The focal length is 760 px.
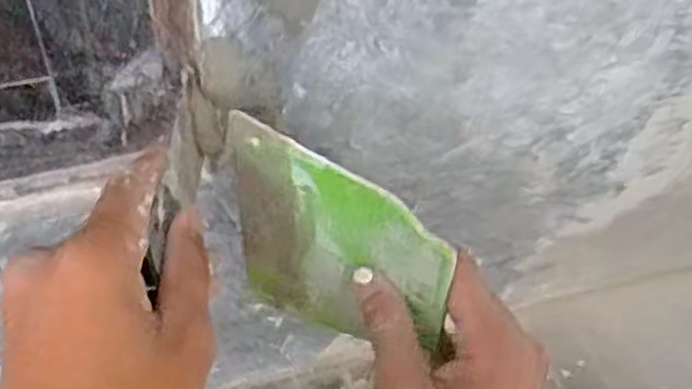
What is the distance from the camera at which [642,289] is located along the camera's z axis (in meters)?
0.676

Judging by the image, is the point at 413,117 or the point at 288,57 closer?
the point at 288,57

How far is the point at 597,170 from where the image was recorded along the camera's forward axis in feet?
1.730

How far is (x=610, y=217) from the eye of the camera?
0.586m

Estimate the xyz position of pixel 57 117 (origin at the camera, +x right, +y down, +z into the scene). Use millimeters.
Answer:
(-132, -35, 342)

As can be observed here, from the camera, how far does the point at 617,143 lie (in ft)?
1.688

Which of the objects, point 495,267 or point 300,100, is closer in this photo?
point 300,100

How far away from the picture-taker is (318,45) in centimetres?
34.7

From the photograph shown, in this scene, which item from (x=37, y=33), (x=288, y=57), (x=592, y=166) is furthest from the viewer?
(x=592, y=166)

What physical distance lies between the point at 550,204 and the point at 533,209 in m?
0.014

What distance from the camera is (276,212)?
1.107ft

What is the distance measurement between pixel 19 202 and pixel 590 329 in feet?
1.552

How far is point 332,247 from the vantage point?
0.332 m

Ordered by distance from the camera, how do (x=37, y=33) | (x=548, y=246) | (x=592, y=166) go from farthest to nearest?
(x=548, y=246) → (x=592, y=166) → (x=37, y=33)

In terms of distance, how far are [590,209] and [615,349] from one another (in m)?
0.146

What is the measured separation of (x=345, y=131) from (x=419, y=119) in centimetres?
4.4

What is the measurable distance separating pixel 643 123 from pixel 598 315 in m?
0.210

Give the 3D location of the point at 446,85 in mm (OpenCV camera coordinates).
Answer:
(53, -57, 404)

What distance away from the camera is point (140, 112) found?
354 millimetres

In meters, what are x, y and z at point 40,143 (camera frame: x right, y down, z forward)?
(-0.143, -0.024, 0.349)

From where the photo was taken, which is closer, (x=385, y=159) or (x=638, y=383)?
(x=385, y=159)

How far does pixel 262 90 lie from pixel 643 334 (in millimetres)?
456

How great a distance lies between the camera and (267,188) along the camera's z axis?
32.8cm
